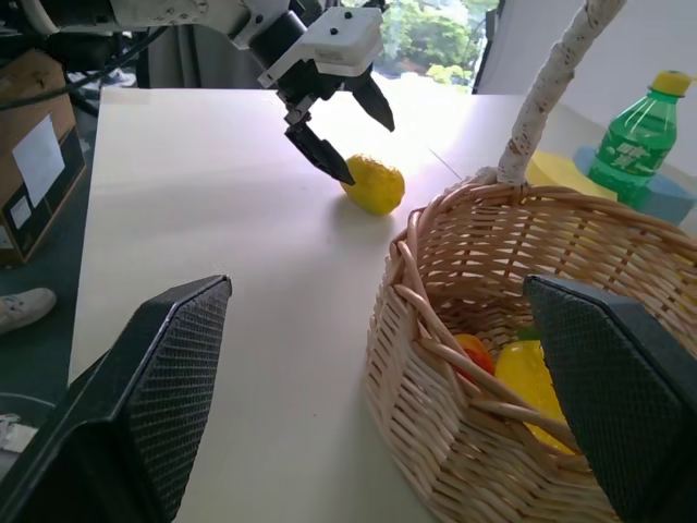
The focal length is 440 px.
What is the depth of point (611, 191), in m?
0.45
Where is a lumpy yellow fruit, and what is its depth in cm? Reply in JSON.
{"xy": [378, 190], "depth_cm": 40.2}
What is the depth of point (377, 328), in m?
0.22
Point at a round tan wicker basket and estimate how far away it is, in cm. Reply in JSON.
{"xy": [463, 446], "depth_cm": 16.6}
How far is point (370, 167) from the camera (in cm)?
40.4
